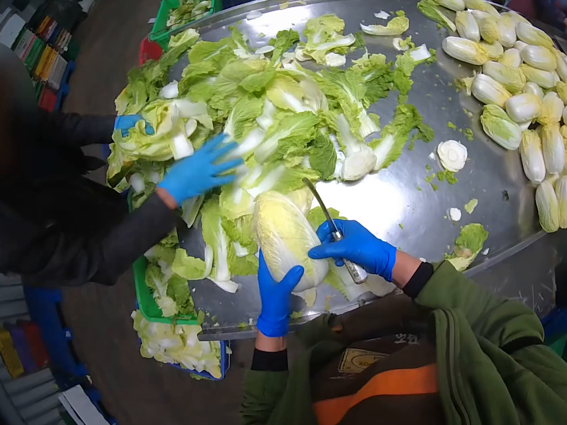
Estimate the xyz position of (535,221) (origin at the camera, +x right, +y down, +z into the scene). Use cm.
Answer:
(87.1, 4.8, 50.6)

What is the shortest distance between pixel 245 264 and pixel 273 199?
0.30 m

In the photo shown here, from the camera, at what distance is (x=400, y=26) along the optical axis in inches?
22.93

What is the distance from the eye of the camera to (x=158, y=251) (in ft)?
2.93

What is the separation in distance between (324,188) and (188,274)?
44.5 cm

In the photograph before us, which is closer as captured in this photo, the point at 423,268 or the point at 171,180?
the point at 423,268

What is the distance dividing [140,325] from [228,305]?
920mm

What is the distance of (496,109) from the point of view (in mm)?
496

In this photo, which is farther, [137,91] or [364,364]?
[137,91]

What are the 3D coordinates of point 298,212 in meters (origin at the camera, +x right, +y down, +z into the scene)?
(0.023, 0.000, 0.378)

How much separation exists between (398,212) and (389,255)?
29.3cm

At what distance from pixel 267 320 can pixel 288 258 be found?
0.397ft

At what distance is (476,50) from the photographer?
19.62 inches

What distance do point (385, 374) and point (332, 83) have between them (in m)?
0.67

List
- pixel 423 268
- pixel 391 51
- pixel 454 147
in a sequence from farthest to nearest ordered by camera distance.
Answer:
pixel 391 51 > pixel 454 147 > pixel 423 268

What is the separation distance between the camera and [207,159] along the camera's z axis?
52.1 cm

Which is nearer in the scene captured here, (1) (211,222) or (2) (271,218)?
(2) (271,218)

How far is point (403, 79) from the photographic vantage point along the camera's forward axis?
601mm

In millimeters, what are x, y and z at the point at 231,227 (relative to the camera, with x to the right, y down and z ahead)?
(-129, 38, 590)

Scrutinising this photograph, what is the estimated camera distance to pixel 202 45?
69.5cm

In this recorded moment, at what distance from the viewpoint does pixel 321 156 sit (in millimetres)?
585

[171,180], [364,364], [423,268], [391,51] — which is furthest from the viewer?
[391,51]

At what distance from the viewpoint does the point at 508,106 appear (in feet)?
1.54
